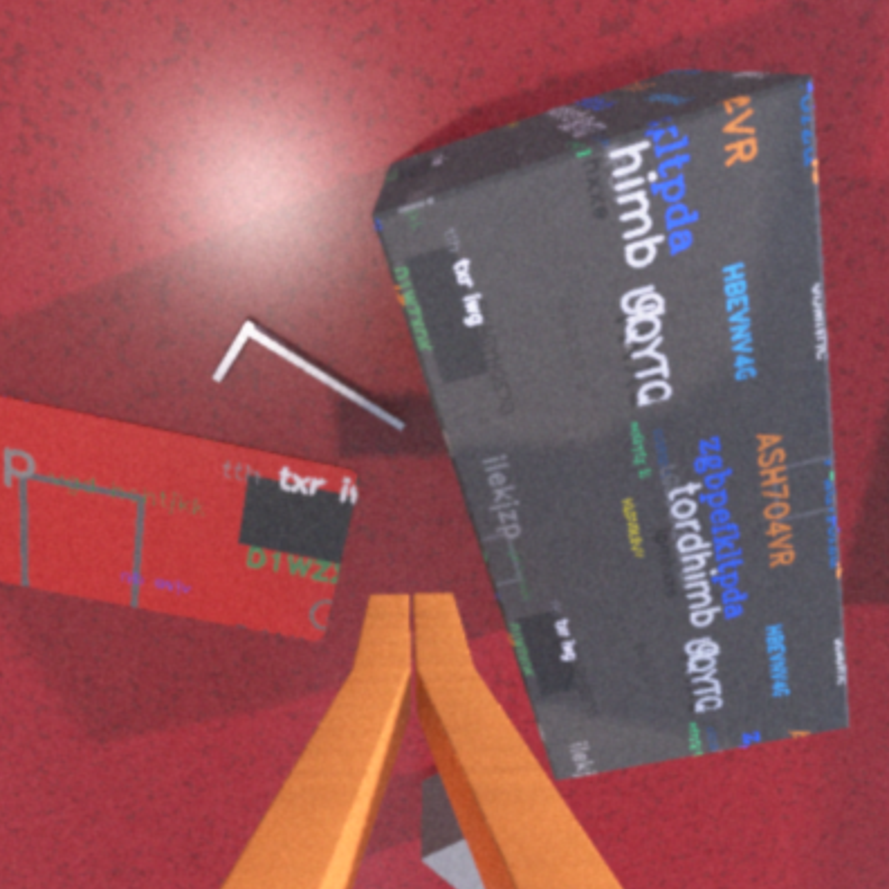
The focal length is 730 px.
Operator: Please report the left/right offset of the card from the gripper. Round it. Tell me briefly.
Robot: 6 centimeters to the left or so.
Operator: For alignment with the hex key, what lateral step should the arm take? Round it. Tell me briefly.
Robot: 2 centimeters to the left, more or less.
Operator: Is the surface at (133, 158) or the box at pixel (640, 407) nearer my end effector? Tell me briefly.
Robot: It's the box at pixel (640, 407) that's closer.
Operator: How far ahead of the fingertips is the card, measured along the gripper's pointing direction? Round it. Tell me briefly.
Robot: Approx. 6 centimeters.
